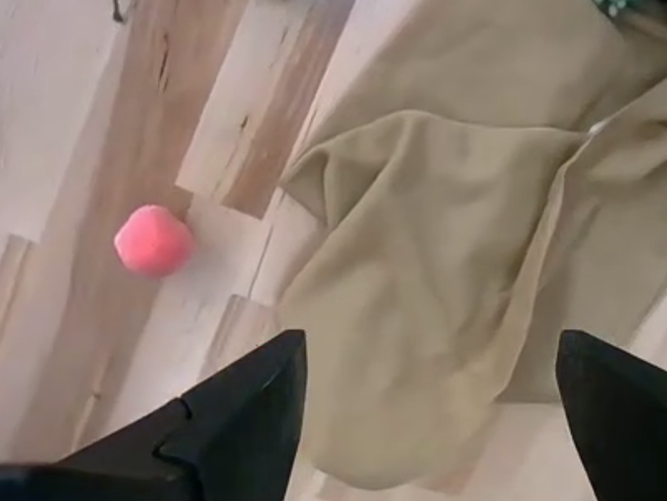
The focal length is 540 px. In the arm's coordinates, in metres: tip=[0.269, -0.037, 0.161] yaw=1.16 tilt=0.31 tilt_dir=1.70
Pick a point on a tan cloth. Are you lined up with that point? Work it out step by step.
Tan cloth: at (474, 277)
Where the gripper would land: (329, 243)
Gap right in the image ≈ 0.076 m
Gap up in the image ≈ -0.021 m
Image right, in the arm's axes = (cos(yaw), sin(yaw)) = (cos(1.16), sin(1.16)) = (0.399, 0.917)
Image up, in the arm's axes = (-sin(yaw), cos(yaw)) = (-0.917, 0.399)
Move = gap right × image right + gap up × image up = 0.076 × (0.399, 0.917) + (-0.021) × (-0.917, 0.399) = (0.050, 0.061) m
Target = tip + move = (0.269, -0.037) + (0.050, 0.061) = (0.319, 0.024) m
Length of the move = √(0.050² + 0.061²) = 0.079 m
Lined up (within 0.02 m)? 0.079 ≥ 0.02, so no
